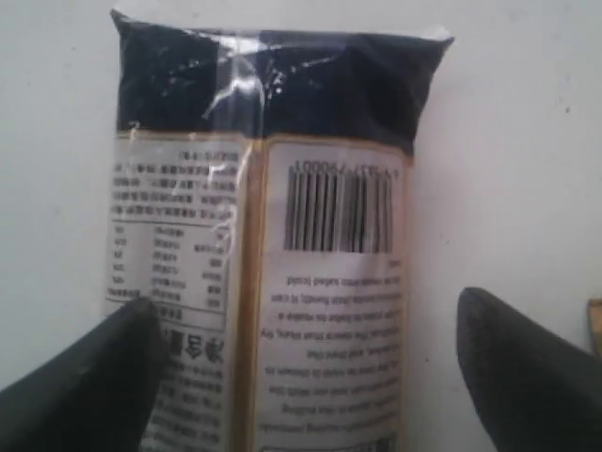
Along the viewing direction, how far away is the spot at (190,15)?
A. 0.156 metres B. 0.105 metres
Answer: A.
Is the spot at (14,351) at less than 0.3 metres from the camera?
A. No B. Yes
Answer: B.
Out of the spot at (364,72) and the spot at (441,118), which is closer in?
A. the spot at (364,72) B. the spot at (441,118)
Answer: A.
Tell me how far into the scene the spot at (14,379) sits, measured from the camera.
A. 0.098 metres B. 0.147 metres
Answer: B.
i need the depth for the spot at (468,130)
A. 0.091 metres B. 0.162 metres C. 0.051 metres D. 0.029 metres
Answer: B.
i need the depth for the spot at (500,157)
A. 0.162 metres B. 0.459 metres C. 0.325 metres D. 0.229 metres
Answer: A.
